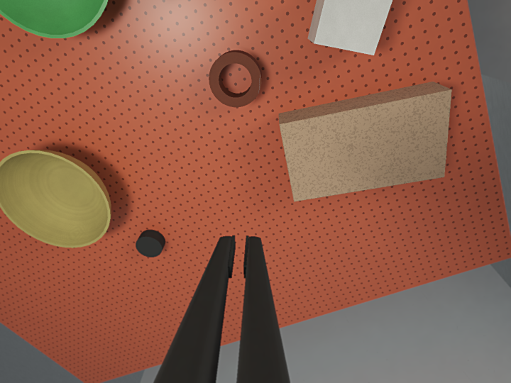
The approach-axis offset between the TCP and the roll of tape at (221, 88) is 21.7 centimeters.
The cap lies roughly 32.1 centimeters from the fingertips.
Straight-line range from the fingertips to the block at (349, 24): 20.9 centimeters.
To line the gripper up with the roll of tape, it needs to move 3.5 centimeters to the left.
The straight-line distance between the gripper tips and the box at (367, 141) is 22.5 centimeters.
